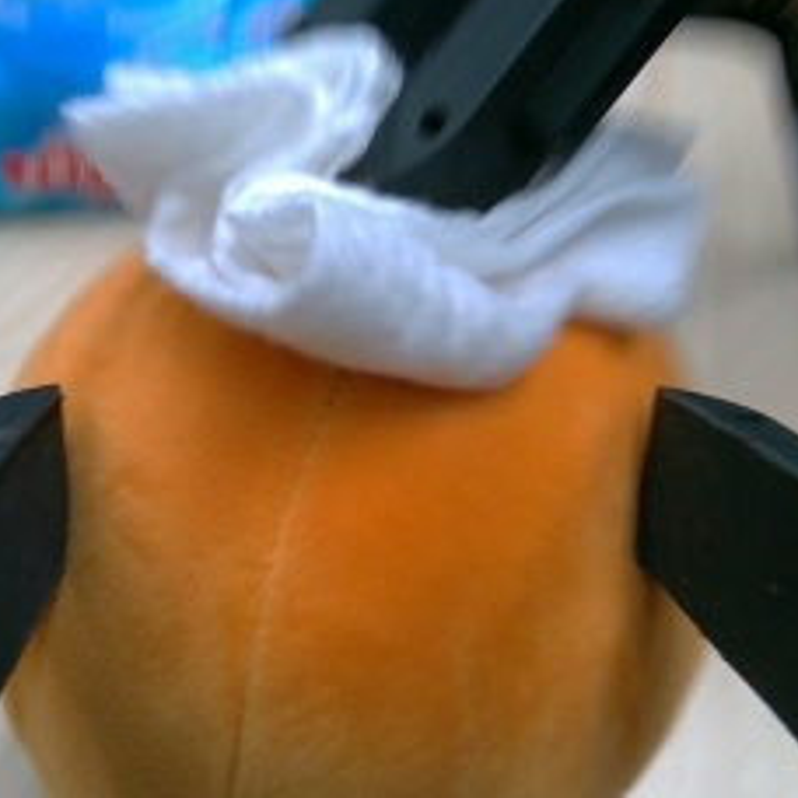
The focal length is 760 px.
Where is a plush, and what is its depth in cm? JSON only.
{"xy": [362, 614], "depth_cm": 8.3}
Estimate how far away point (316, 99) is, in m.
0.077
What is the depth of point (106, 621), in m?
0.084
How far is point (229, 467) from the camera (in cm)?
8.6
